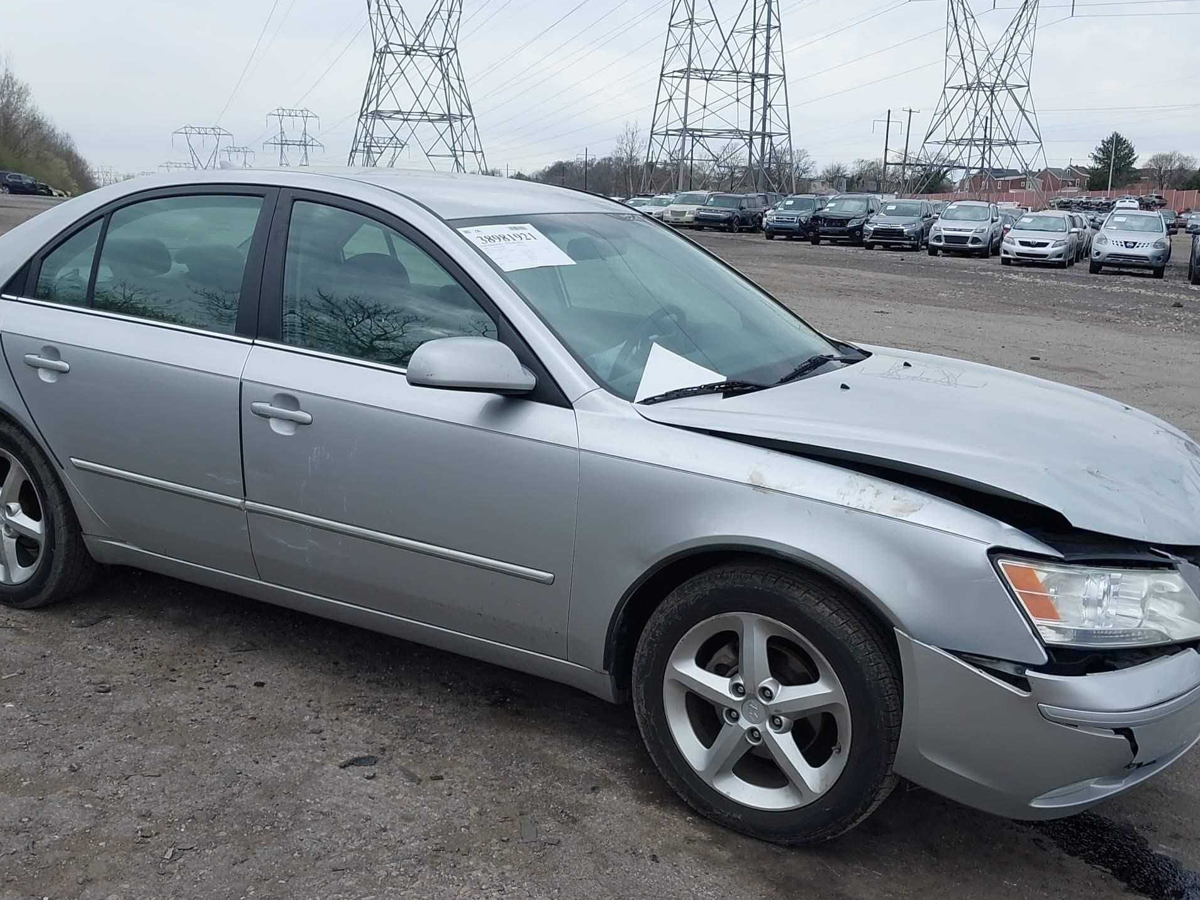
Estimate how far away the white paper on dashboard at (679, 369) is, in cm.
355.5
